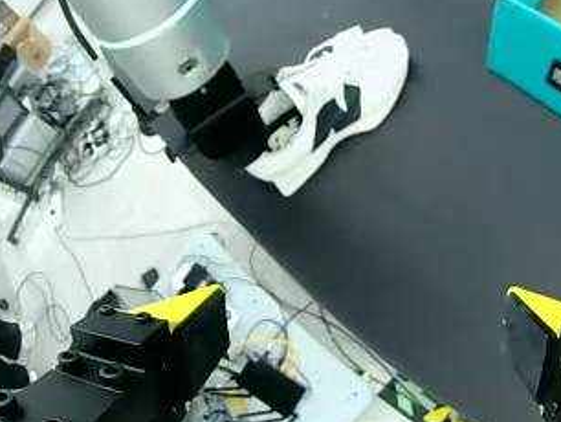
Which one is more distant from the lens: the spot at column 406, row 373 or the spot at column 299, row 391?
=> I'd go with the spot at column 299, row 391.
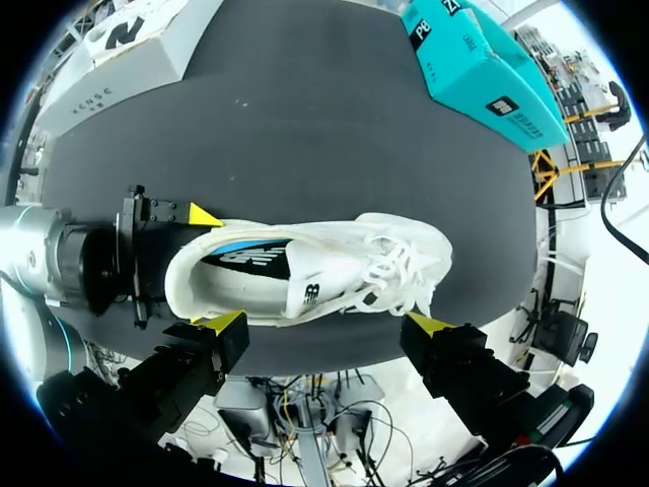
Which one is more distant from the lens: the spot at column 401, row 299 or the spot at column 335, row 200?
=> I'd go with the spot at column 335, row 200.
